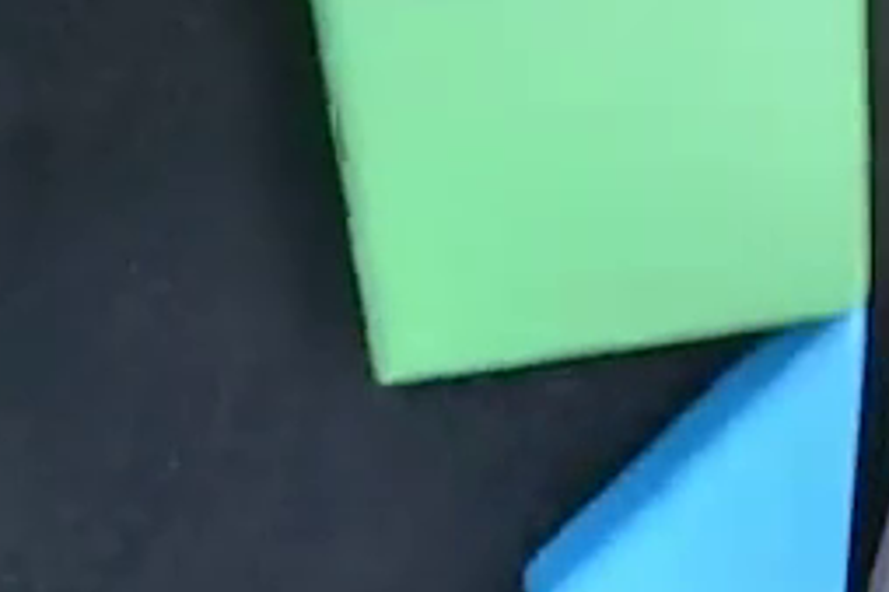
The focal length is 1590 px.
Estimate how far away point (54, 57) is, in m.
0.12
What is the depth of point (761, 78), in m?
0.11
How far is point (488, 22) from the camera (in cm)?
10.5
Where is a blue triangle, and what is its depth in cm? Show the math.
Position in the image: (698, 583)
Edges: (542, 549), (846, 573)
Size in the image = sqrt((846 - 542)^2 + (573 - 549)^2) = 305 px
Actual size: about 2.4 cm
Distance from the camera = focal length * actual size / size in the image = 1590 * 2.4 / 305 = 12.5 cm
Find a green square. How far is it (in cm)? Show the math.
Position in the image: (589, 15)
Edges: (335, 119), (867, 34)
Size in the image = sqrt((867 - 335)^2 + (119 - 34)^2) = 539 px
Actual size: about 3.5 cm
Distance from the camera = focal length * actual size / size in the image = 1590 * 3.5 / 539 = 10.3 cm
